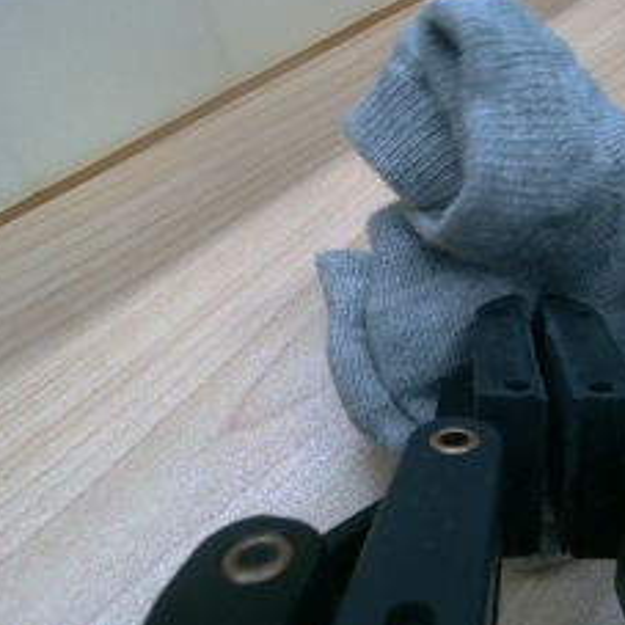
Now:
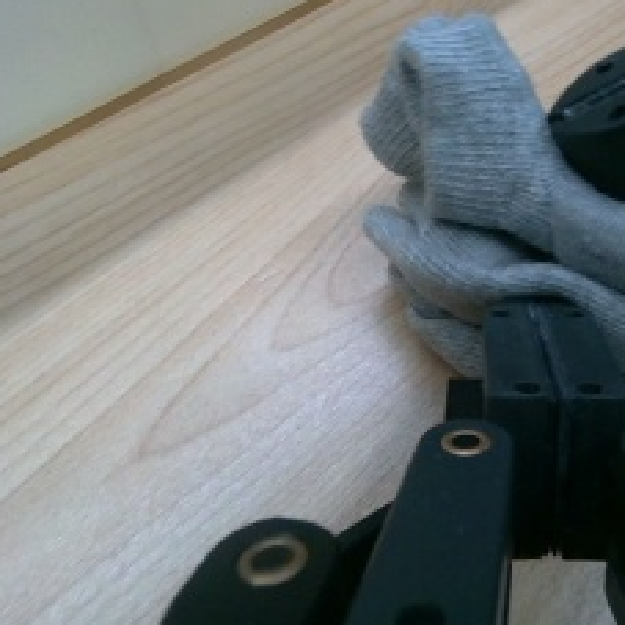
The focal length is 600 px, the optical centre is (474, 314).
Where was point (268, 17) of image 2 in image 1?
[326, 36]
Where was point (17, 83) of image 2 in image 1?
[109, 96]
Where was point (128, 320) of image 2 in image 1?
[211, 308]
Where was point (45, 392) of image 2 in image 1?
[139, 373]
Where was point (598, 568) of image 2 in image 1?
out of view
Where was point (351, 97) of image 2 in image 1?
hidden
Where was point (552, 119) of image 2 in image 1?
moved
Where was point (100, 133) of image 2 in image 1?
[176, 143]
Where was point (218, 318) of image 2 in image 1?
[296, 304]
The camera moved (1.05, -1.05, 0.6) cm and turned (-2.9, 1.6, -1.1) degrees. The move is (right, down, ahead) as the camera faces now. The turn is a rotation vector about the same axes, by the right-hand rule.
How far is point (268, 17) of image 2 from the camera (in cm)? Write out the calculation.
In image 1: (326, 36)
Lens distortion: small
Without the rotation = (326, 36) rotated by (2.9, -1.6, 1.1) degrees = (310, -7)
Parallax in x = 310 − 268 = 42 px
Pixels from centre = 310 − 474 = -164 px
Depth = (focal length × move right − pixels from centre × move ahead) ÷ parallax = (600 × 1.05 − (-164) × 0.6) ÷ 42 = (630 − (-98.4)) ÷ 42 = 728.4 ÷ 42 = 17.3 cm
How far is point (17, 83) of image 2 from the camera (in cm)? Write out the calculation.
In image 1: (109, 96)
Lens distortion: small
Without the rotation = (109, 96) rotated by (2.9, -1.6, 1.1) degrees = (83, 49)
Parallax in x = 83 − 17 = 66 px
Pixels from centre = 83 − 474 = -391 px
Depth = (focal length × move right − pixels from centre × move ahead) ÷ parallax = (600 × 1.05 − (-391) × 0.6) ÷ 66 = (630 − (-234.6)) ÷ 66 = 864.6 ÷ 66 = 13.1 cm
